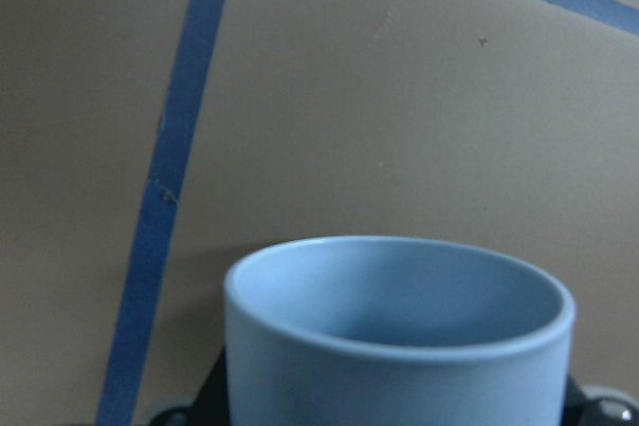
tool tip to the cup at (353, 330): 1.2 cm
